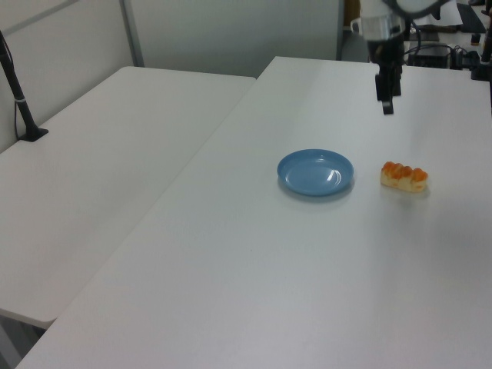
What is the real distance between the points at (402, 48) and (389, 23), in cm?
7.4
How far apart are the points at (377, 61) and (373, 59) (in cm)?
0.9
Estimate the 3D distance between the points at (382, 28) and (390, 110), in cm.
18.1
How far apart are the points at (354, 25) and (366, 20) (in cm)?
8.0
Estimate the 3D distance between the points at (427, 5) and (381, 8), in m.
0.130
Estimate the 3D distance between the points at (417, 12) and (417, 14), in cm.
0.7
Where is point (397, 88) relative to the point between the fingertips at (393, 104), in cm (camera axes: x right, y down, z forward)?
1.6, -4.1, 1.7
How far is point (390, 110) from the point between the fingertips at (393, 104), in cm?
5.7
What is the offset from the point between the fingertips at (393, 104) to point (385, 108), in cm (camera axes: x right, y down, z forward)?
-3.2, 1.8, -4.7
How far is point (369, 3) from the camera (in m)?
0.949
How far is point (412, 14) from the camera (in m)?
0.849
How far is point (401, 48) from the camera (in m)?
1.002
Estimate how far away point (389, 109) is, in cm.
104.7
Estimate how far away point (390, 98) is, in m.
1.016
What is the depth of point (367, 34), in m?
0.989
